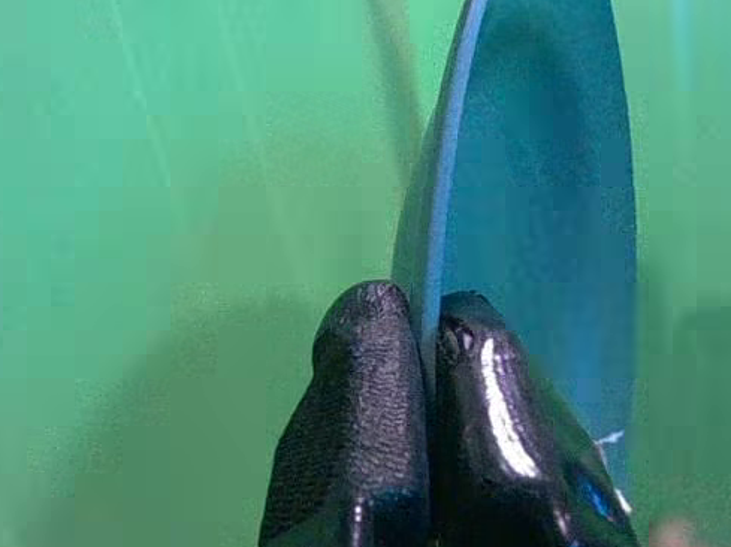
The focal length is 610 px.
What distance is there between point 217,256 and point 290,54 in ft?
0.436

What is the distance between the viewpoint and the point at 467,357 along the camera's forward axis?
0.072 m

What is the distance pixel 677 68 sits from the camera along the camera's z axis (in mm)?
357

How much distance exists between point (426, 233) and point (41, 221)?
180 millimetres

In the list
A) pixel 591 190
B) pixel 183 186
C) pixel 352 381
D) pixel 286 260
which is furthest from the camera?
pixel 286 260

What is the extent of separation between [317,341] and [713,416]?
1.357 feet

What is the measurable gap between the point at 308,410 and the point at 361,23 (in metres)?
0.390

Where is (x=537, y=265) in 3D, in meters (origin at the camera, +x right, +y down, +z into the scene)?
(0.056, -0.003, 0.198)

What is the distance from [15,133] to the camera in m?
0.207

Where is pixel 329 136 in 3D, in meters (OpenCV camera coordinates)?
(-0.022, -0.083, 0.367)

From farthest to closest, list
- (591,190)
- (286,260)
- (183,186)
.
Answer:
1. (286,260)
2. (183,186)
3. (591,190)

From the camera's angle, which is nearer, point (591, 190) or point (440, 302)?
point (440, 302)

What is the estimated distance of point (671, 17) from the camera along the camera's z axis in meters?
0.350

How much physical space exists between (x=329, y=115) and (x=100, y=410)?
0.218m

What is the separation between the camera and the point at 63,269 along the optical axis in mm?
218

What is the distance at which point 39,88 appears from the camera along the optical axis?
0.215m

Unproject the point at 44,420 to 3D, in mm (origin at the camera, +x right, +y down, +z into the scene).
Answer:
(-110, 50, 208)

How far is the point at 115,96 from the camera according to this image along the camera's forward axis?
242 mm

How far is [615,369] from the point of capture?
231 mm

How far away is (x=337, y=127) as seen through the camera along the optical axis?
0.376 meters

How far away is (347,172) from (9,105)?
8.16 inches

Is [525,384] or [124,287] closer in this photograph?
[525,384]
